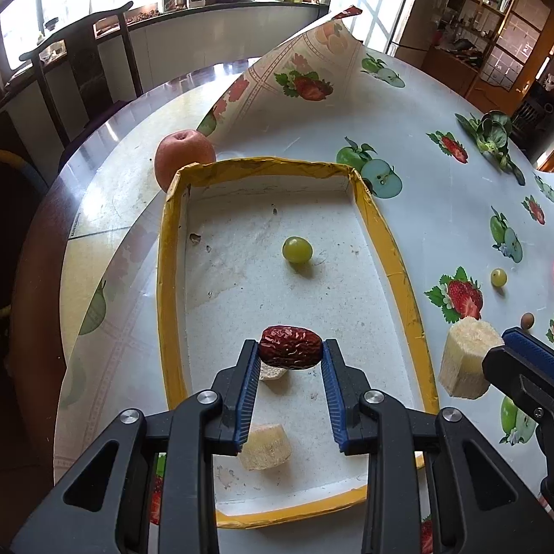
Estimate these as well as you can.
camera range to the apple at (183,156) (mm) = 221
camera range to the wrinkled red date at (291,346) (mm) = 112
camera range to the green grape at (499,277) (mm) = 260
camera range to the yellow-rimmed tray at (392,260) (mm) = 221
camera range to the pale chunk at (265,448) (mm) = 143
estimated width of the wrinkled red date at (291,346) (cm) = 2.0
